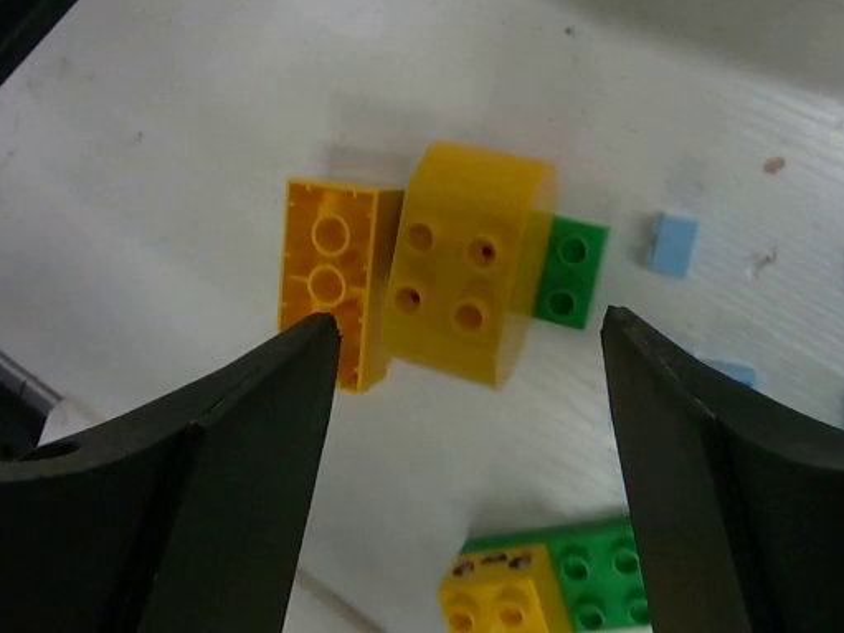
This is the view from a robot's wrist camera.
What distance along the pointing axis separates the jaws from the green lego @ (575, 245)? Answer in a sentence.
The green lego @ (575, 245) lies ahead of the gripper tips, along the gripper axis, by 1.6 inches.
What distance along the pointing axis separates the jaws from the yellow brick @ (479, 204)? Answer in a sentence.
The yellow brick @ (479, 204) lies ahead of the gripper tips, along the gripper axis, by 1.1 inches.
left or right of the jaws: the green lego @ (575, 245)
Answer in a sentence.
Relative to the end effector, the green lego @ (575, 245) falls on the right.
